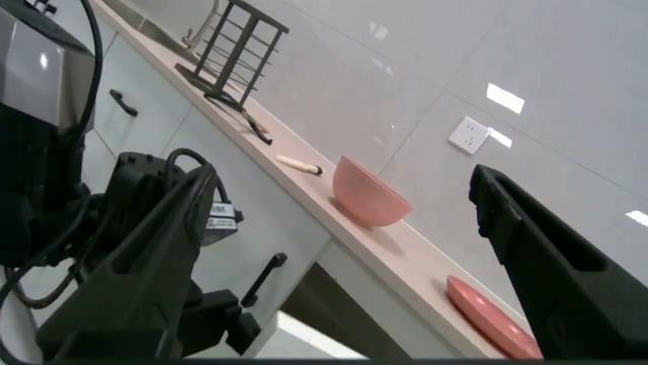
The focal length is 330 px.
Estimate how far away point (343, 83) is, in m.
1.156
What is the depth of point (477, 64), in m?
0.953
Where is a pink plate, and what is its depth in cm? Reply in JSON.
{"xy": [487, 317], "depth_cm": 41.0}
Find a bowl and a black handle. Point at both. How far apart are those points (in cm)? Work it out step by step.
Bowl: at (375, 206), depth ≈ 48.5 cm
Black handle: at (279, 258), depth ≈ 47.7 cm
Offset across the image ≈ 15.7 cm
Depth offset = 48.5 − 47.7 = 0.8 cm
Distance = √(offset across the image² + depth offset²) = √(15.7² + 0.8²) = 15.7 cm
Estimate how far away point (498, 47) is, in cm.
93.1
